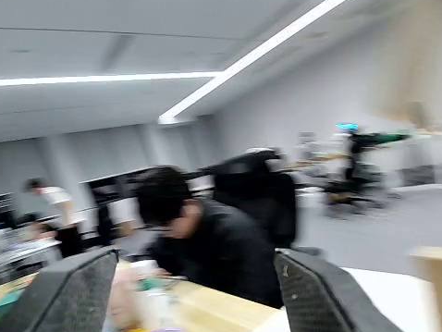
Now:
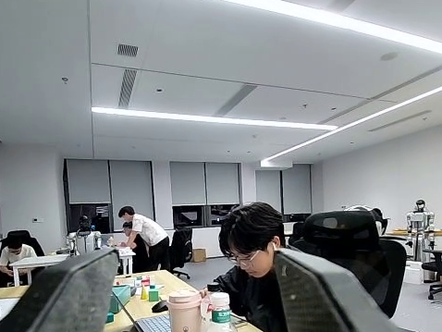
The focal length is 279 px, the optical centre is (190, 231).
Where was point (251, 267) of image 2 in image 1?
[172, 231]
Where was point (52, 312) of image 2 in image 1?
on the gripper
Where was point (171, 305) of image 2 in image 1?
hidden
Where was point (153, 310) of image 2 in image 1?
hidden
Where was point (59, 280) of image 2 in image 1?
on the gripper
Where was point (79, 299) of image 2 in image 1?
on the gripper
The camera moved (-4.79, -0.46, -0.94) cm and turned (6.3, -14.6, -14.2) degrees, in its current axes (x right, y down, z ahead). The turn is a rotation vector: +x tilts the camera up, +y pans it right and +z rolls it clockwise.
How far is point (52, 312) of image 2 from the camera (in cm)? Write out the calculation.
Match in image 1: it moves with the camera, so can't triangulate
Estimated depth ≈ 6.3 cm
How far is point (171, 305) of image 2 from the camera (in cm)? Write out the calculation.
Match in image 1: hidden, so can't triangulate
Estimated depth ≈ 67.0 cm
